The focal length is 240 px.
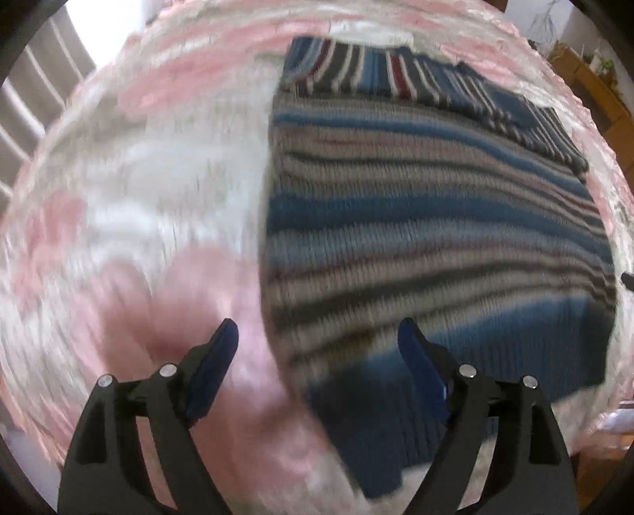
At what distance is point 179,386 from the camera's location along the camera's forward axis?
0.06 meters

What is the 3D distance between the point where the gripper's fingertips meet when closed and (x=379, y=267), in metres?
0.05

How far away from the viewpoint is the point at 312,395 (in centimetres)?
12.0

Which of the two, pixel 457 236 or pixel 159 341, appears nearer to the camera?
pixel 159 341

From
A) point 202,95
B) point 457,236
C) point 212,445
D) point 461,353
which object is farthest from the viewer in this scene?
point 202,95

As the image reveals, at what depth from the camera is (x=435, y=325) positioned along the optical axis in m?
0.14

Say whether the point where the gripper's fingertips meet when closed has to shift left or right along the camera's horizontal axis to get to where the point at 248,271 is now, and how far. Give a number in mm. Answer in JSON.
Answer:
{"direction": "left", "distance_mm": 42}

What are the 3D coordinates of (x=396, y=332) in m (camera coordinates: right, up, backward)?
(0.046, -0.042, -0.133)

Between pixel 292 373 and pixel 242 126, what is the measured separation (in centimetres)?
20.1

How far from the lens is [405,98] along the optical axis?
0.21 meters

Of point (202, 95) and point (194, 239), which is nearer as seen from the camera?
point (194, 239)

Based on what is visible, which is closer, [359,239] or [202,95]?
[359,239]

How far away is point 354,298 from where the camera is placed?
0.450 feet

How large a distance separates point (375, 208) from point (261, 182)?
0.08 meters

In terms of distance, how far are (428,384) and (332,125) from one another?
19.7 cm

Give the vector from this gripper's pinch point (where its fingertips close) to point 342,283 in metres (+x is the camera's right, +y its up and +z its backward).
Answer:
(0.014, 0.021, -0.008)

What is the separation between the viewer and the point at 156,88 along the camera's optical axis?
210mm

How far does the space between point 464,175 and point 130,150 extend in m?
0.32

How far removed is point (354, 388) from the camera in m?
0.12

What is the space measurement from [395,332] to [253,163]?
0.16m

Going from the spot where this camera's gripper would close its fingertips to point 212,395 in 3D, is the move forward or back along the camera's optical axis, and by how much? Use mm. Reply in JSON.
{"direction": "back", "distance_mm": 59}

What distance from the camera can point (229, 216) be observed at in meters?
0.15

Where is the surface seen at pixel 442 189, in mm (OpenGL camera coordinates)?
(99, 56, -169)

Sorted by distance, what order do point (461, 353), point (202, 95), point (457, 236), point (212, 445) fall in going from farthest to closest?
point (202, 95)
point (457, 236)
point (461, 353)
point (212, 445)

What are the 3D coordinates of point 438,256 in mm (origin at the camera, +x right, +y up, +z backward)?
(80, 3, -149)

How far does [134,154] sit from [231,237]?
5.96 inches

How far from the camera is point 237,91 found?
20.9 centimetres
